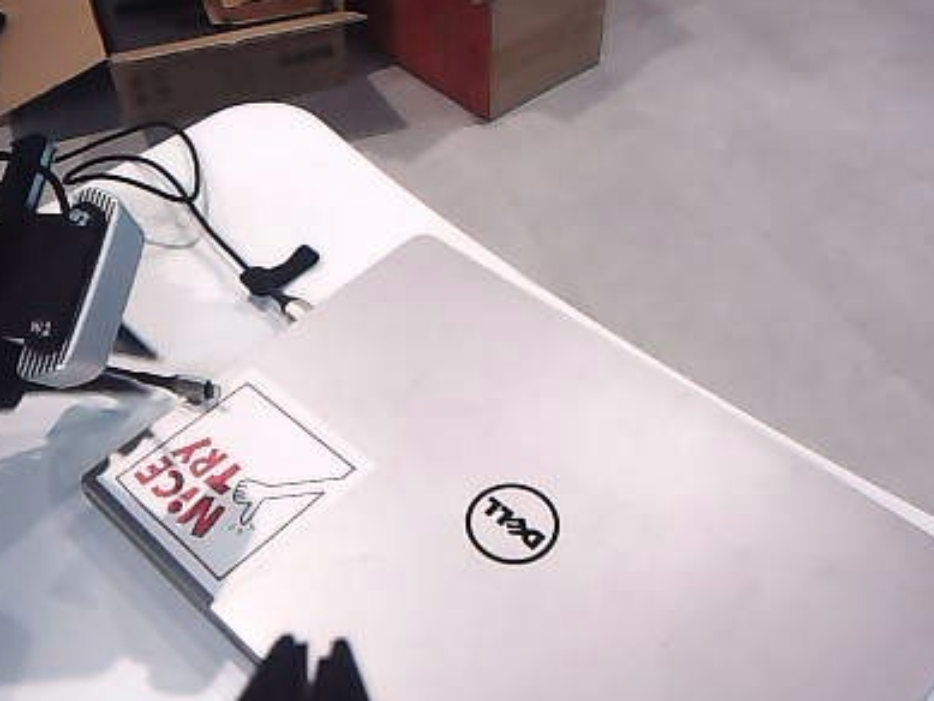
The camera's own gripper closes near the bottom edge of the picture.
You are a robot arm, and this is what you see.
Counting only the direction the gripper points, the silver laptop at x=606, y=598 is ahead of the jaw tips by 10in.
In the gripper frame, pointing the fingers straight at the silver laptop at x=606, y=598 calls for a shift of 3in to the right and 10in down.
